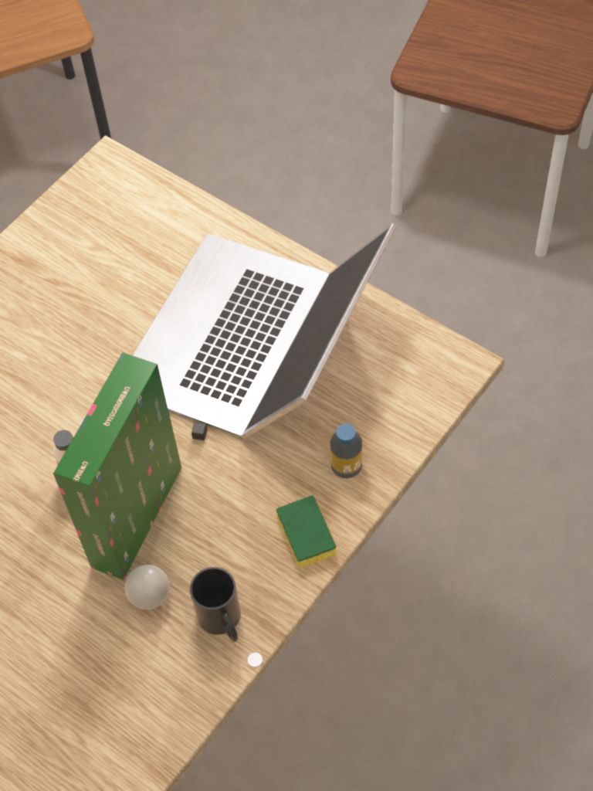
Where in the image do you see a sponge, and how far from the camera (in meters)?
(306, 531), 2.058 meters

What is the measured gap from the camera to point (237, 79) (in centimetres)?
368.8

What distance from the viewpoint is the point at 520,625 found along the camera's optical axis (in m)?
2.809

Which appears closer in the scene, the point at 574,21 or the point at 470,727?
the point at 470,727

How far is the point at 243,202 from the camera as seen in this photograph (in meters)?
3.453

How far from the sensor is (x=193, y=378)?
2237 mm

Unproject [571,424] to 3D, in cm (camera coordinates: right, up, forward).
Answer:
(62.8, -6.6, 306.2)

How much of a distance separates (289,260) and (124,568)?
2.107 ft

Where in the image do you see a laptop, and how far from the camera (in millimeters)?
[251,331], 2282 millimeters

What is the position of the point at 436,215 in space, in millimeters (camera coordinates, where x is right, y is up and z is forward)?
(356, 456, 3404)

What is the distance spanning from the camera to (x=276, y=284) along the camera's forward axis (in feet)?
7.654

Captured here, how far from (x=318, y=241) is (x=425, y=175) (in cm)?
34.9

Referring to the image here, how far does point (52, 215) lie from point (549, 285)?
52.88 inches

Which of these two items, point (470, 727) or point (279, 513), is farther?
point (470, 727)

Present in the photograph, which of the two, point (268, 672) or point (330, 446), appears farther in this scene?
point (268, 672)

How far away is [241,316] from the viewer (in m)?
2.301

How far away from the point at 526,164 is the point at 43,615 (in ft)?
6.509

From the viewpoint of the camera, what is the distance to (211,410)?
220.2cm

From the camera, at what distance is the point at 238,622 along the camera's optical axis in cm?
201.3
